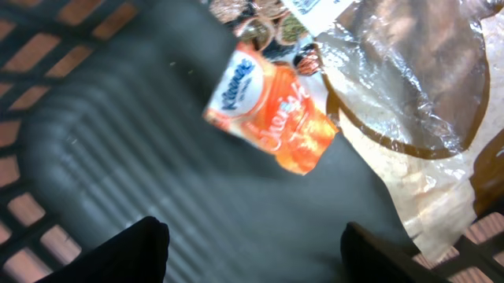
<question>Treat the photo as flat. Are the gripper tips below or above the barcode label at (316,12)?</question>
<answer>below</answer>
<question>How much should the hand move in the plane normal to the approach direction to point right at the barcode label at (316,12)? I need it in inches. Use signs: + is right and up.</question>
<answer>[+1.2, +2.9]</answer>
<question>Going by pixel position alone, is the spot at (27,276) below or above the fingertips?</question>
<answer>below</answer>
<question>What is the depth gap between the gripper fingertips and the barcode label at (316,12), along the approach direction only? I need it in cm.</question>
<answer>6.5</answer>
